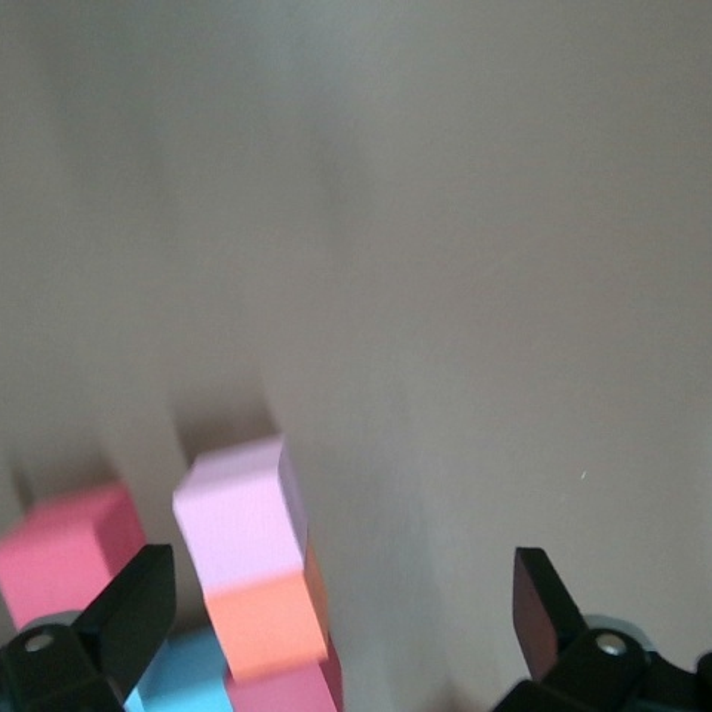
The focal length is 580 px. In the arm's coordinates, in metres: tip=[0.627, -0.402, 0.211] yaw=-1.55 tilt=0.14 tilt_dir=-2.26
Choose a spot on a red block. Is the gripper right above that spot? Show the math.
Red block: at (307, 689)
Where the gripper would land: (329, 399)
Error right in the picture ≈ -0.019 m
Error up in the picture ≈ -0.158 m
Picture right, in the arm's axes = (cos(yaw), sin(yaw)) = (cos(-1.55), sin(-1.55)) = (0.021, -1.000)
Picture up, in the arm's axes = (-sin(yaw), cos(yaw)) = (1.000, 0.021)
Move = error right × picture right + error up × picture up = -0.019 × (0.021, -1.000) + (-0.158) × (1.000, 0.021) = (-0.158, 0.016) m
Goal = tip + move = (0.627, -0.402) + (-0.158, 0.016) = (0.469, -0.386) m
Length of the move = √((-0.158)² + 0.016²) = 0.159 m
Lined up (within 0.02 m)? 0.159 ≥ 0.02, so no
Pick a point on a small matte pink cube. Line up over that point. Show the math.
Small matte pink cube: at (238, 503)
Where the gripper would land: (329, 399)
Error right in the picture ≈ -0.053 m
Error up in the picture ≈ -0.042 m
Picture right, in the arm's axes = (cos(yaw), sin(yaw)) = (cos(-1.55), sin(-1.55)) = (0.021, -1.000)
Picture up, in the arm's axes = (-sin(yaw), cos(yaw)) = (1.000, 0.021)
Move = error right × picture right + error up × picture up = -0.053 × (0.021, -1.000) + (-0.042) × (1.000, 0.021) = (-0.043, 0.052) m
Goal = tip + move = (0.627, -0.402) + (-0.043, 0.052) = (0.584, -0.350) m
Length of the move = √((-0.043)² + 0.052²) = 0.067 m
Lined up to begin with (within 0.02 m)? 0.067 ≥ 0.02, so no
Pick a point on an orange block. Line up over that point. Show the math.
Orange block: at (272, 623)
Where the gripper would land: (329, 399)
Error right in the picture ≈ -0.038 m
Error up in the picture ≈ -0.116 m
Picture right, in the arm's axes = (cos(yaw), sin(yaw)) = (cos(-1.55), sin(-1.55)) = (0.021, -1.000)
Picture up, in the arm's axes = (-sin(yaw), cos(yaw)) = (1.000, 0.021)
Move = error right × picture right + error up × picture up = -0.038 × (0.021, -1.000) + (-0.116) × (1.000, 0.021) = (-0.117, 0.036) m
Goal = tip + move = (0.627, -0.402) + (-0.117, 0.036) = (0.510, -0.366) m
Length of the move = √((-0.117)² + 0.036²) = 0.122 m
Lined up to begin with (within 0.02 m)? 0.122 ≥ 0.02, so no
